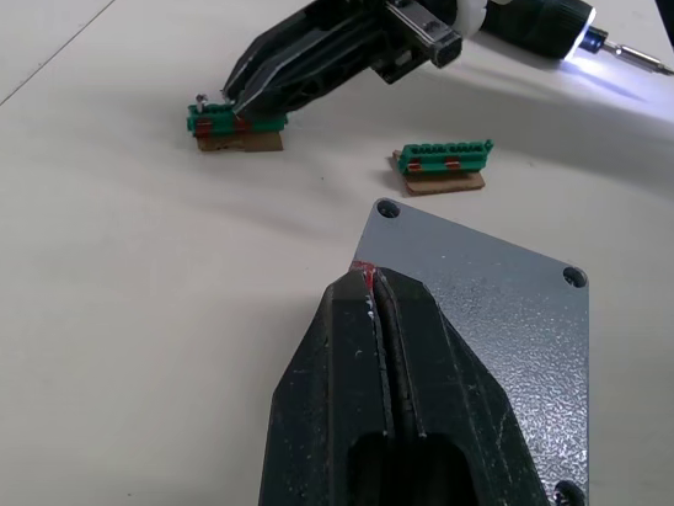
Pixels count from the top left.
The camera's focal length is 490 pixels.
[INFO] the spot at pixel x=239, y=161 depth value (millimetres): 237
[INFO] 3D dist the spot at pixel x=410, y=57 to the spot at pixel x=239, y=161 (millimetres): 94
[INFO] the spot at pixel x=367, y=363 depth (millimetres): 66
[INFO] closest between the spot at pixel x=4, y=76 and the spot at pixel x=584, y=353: spot at pixel x=584, y=353
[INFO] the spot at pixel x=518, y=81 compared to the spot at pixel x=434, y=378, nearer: spot at pixel x=434, y=378
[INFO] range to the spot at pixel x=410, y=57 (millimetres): 215
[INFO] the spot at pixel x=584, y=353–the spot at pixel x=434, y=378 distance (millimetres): 89
